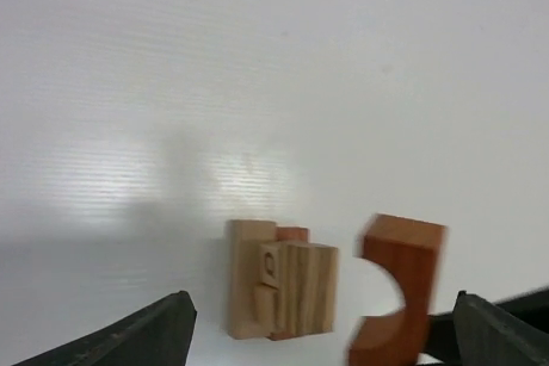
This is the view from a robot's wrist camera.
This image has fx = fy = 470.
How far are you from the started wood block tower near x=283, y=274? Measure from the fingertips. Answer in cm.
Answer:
~18.0 cm
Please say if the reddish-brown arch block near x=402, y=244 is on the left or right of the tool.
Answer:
Right
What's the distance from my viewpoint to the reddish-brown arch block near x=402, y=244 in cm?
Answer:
~17.6 cm
